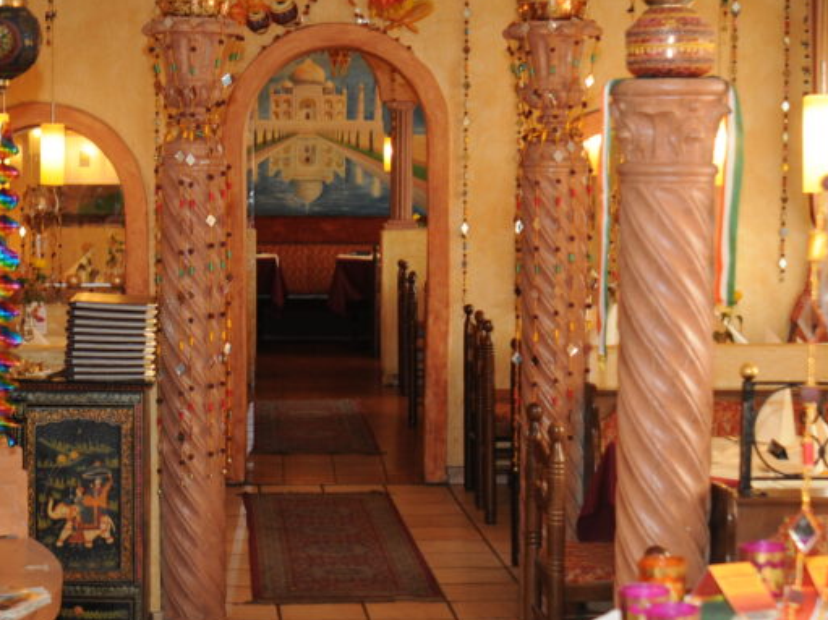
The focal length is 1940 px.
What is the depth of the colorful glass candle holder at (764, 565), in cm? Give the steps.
Endpoints: (740, 545), (783, 595)
True size ≈ 8.1 cm
Size in the image = √((783 - 740)² + (595 - 545)²) = 66 px
Depth = focal length · true size / size in the image = 1940 · 8.1 / 66 = 238.1 cm
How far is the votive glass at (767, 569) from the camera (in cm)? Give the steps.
Endpoints: (742, 544), (783, 594)
True size ≈ 8.0 cm
Size in the image = √((783 - 742)² + (594 - 544)²) = 65 px
Depth = focal length · true size / size in the image = 1940 · 8.0 / 65 = 238.8 cm
